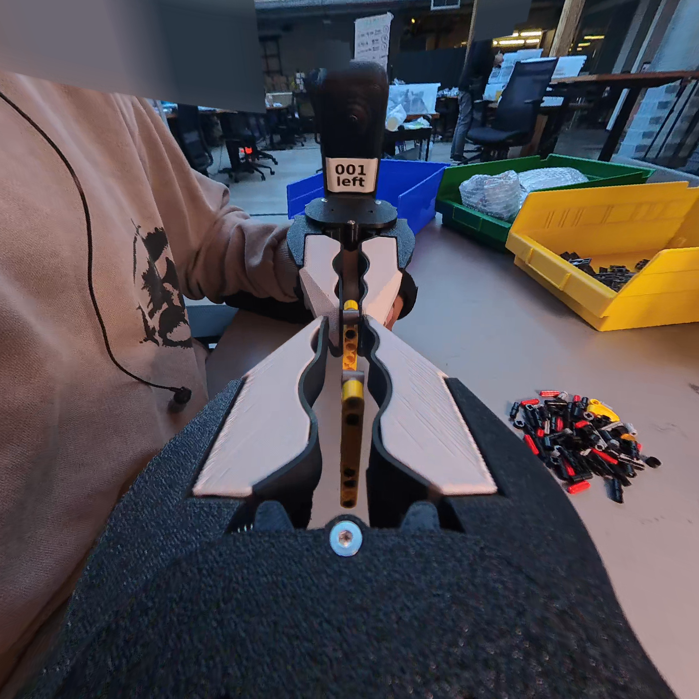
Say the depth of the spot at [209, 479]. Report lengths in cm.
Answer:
6.5 centimeters.
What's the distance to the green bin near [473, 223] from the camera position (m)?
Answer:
Depth: 0.526 meters.
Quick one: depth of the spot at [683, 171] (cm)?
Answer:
The camera is 377.3 centimeters from the spot at [683, 171].
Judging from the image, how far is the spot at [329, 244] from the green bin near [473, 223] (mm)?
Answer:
I'd say 429 millimeters.
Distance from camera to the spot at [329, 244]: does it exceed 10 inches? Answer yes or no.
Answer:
No.
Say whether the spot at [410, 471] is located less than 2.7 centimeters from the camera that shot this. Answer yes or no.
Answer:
No.
